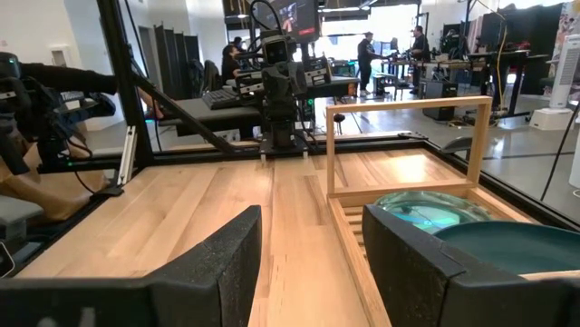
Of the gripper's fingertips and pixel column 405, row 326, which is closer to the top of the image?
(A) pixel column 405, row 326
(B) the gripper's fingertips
(B) the gripper's fingertips
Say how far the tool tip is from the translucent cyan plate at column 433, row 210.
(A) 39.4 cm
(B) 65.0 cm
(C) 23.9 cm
(A) 39.4 cm
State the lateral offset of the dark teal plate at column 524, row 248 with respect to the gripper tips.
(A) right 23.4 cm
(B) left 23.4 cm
(A) right 23.4 cm
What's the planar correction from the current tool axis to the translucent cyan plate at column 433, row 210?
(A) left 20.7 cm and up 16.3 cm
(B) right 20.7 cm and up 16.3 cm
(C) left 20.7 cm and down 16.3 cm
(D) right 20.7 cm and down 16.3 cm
(D) right 20.7 cm and down 16.3 cm
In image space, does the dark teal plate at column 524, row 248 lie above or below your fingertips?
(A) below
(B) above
(A) below
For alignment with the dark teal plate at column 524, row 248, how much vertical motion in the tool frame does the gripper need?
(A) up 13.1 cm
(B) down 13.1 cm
(B) down 13.1 cm
